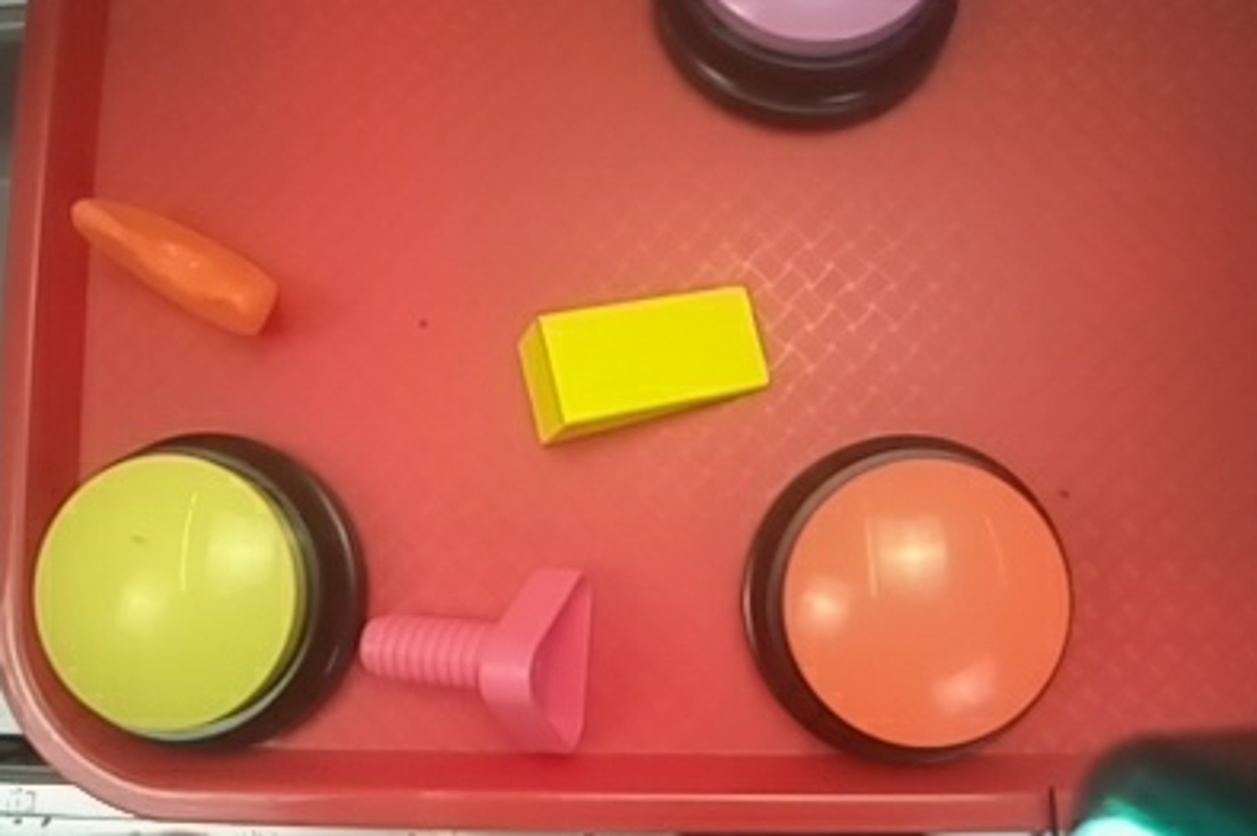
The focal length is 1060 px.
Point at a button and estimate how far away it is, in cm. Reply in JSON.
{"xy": [917, 598], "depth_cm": 26.7}
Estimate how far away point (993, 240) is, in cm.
31.0
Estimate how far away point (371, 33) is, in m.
0.310
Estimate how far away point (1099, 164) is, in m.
0.312
